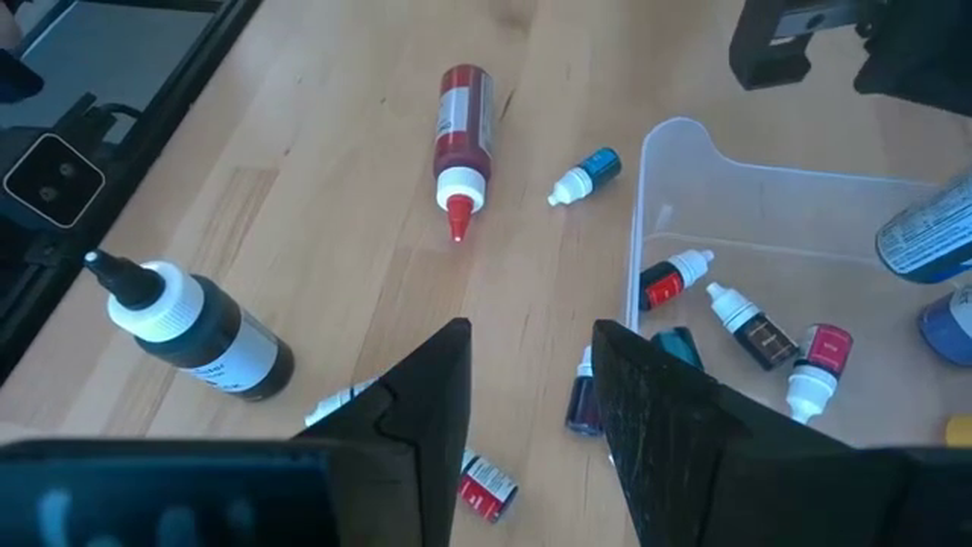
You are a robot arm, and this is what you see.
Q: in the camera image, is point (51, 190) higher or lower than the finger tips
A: higher
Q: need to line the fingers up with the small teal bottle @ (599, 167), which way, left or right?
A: right
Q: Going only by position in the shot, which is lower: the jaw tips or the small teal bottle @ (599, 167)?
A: the jaw tips
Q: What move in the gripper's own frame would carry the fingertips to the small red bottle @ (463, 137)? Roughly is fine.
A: 2cm left, 3cm up and 20cm forward
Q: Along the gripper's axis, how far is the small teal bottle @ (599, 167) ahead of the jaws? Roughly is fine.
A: 20cm
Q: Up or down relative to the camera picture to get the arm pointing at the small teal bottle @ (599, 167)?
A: up
